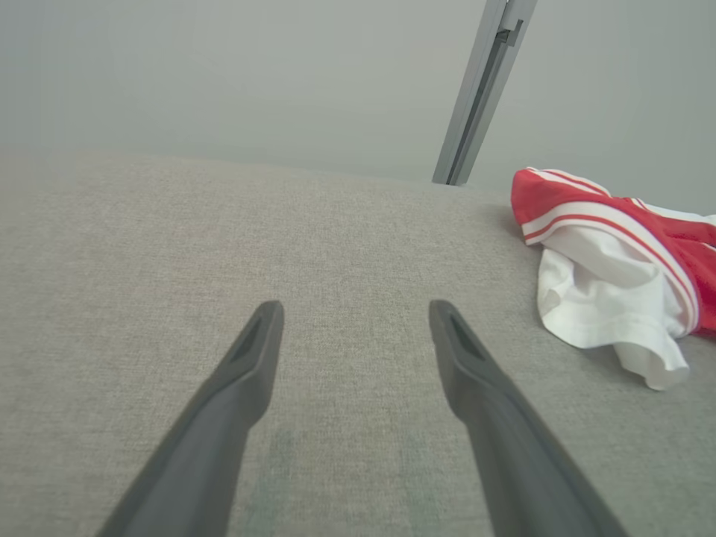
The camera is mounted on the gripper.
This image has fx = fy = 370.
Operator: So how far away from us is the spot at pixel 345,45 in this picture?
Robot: ~0.527 metres
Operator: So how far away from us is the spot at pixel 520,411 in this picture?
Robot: ~0.067 metres
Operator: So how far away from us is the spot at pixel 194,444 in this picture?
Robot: ~0.065 metres
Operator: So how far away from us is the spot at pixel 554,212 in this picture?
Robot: ~0.244 metres
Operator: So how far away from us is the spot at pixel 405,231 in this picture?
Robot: ~0.275 metres
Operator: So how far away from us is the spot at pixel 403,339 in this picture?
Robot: ~0.188 metres
